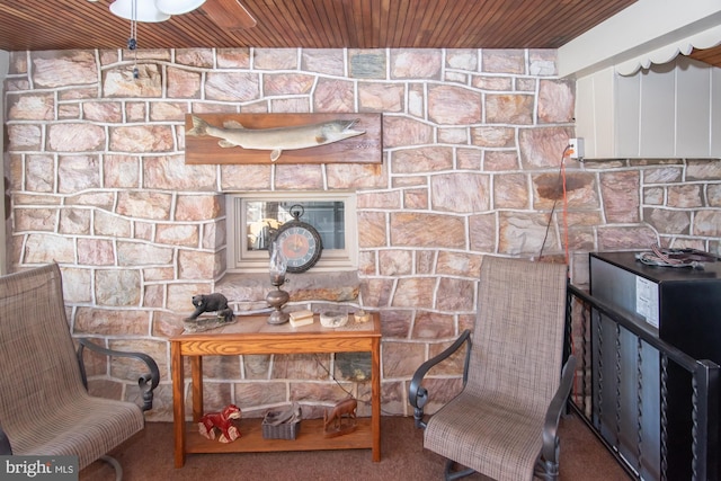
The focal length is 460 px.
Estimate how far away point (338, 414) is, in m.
2.516
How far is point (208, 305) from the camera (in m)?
2.471
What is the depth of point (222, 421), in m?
2.525
